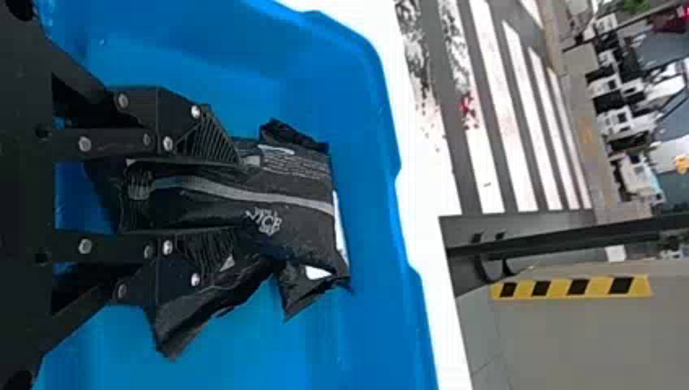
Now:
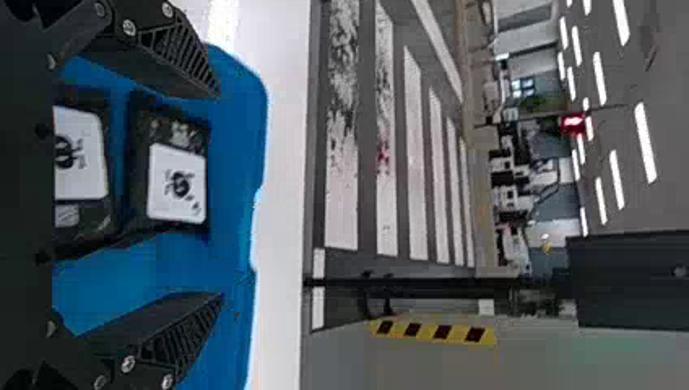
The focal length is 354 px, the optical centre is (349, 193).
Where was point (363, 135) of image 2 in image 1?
[442, 92]
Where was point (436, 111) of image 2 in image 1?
[515, 45]
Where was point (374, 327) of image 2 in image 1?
[496, 291]
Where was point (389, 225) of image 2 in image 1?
[489, 181]
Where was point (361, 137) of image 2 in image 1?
[441, 95]
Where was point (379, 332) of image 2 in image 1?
[502, 296]
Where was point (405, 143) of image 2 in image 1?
[488, 89]
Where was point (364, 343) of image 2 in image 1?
[491, 311]
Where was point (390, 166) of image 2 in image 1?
[478, 118]
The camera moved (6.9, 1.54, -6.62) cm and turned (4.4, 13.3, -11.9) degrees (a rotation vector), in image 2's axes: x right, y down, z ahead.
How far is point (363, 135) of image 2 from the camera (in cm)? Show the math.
In image 1: (442, 92)
Lens distortion: small
Without the rotation = (442, 92) rotated by (-4.4, -13.3, 11.9) degrees = (372, 136)
Disparity in x = 372 − 363 = 9 px, too small to triangulate
Depth by eye ≈ 253.7 cm
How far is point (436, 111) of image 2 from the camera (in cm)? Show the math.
In image 1: (515, 45)
Lens distortion: small
Without the rotation = (515, 45) rotated by (-4.4, -13.3, 11.9) degrees = (442, 112)
Disparity in x = 442 − 436 = 6 px, too small to triangulate
Depth by eye ≈ 447.4 cm
